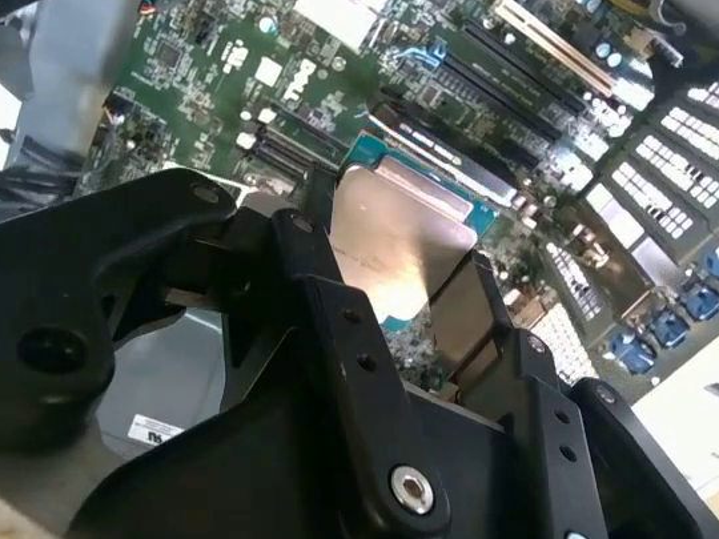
Q1. How much distance separates the camera from point (260, 224)?
A1. 11.6 cm

Q2. I want the one farther from the camera, point (418, 244) or point (557, 194).
A2. Point (557, 194)

Q3. How much further away from here is point (490, 175) than point (587, 393)?
A3. 15.5 cm

Q4. Tell me if point (551, 260) is beyond 16 cm from the camera. True or false?
A4. True

Q5. Estimate depth: point (207, 308).
A5. 10.7 cm

